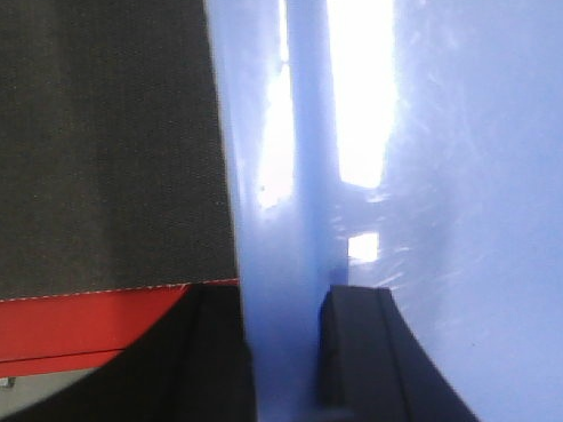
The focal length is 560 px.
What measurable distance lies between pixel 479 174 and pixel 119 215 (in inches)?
7.45

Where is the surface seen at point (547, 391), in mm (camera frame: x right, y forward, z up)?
(76, 163, -51)

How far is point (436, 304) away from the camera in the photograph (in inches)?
6.02

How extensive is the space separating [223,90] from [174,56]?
19.3 centimetres

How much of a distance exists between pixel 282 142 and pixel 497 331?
0.095 metres

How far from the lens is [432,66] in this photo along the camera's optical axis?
0.446 feet

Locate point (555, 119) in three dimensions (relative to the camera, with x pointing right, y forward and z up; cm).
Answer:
(6.8, 14.2, 2.3)

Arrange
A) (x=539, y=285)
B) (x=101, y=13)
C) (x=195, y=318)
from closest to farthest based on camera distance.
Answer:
(x=195, y=318), (x=539, y=285), (x=101, y=13)

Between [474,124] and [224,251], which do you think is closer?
[474,124]

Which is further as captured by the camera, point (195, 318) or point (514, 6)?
point (514, 6)

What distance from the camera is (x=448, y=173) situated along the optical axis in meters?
0.144

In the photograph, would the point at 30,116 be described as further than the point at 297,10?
Yes

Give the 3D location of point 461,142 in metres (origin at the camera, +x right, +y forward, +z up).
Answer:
(0.045, 0.142, 0.017)

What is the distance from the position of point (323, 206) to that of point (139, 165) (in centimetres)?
15.9

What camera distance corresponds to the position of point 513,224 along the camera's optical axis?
14.9 cm

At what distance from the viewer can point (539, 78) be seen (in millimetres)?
139

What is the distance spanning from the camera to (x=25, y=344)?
29.4 centimetres

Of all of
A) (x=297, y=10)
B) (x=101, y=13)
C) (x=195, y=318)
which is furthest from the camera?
(x=101, y=13)

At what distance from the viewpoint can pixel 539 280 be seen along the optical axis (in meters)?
0.154

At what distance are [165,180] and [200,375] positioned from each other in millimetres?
207

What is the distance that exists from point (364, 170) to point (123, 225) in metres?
0.173

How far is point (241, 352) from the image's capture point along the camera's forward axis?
89mm

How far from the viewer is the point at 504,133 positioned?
0.466 ft
